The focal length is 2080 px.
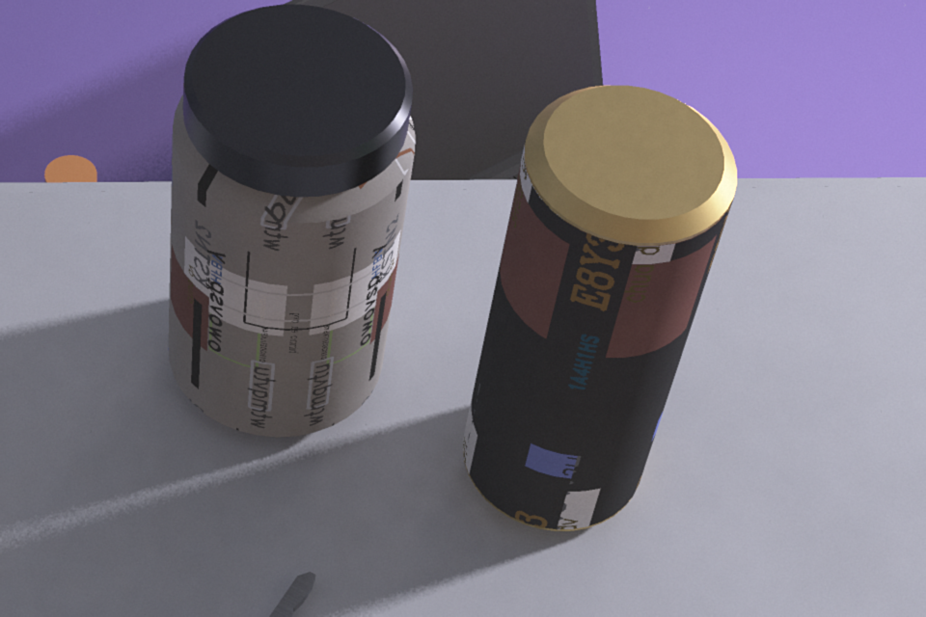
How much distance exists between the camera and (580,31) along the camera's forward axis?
146.5 centimetres

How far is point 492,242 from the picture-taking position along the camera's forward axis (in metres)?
0.664

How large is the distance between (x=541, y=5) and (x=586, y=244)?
0.952 m

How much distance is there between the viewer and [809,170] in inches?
60.10

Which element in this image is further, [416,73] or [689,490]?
[416,73]

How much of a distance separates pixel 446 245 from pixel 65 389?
130 mm

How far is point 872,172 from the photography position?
5.030 feet

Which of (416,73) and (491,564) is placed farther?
(416,73)

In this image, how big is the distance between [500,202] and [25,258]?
15.2 centimetres

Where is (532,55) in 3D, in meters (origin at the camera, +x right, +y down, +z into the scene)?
(0.049, -0.176, 1.445)

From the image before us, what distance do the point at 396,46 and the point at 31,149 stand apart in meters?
0.276

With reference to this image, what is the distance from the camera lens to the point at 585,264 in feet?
1.658

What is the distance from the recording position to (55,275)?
63.5 cm

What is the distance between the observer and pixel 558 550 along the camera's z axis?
0.594m

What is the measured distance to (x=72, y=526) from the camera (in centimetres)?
57.9

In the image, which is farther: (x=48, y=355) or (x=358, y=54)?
(x=48, y=355)

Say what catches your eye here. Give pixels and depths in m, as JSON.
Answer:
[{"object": "can", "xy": [593, 301], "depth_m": 0.514}]

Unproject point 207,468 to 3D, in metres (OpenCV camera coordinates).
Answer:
(-0.073, 0.046, 0.597)
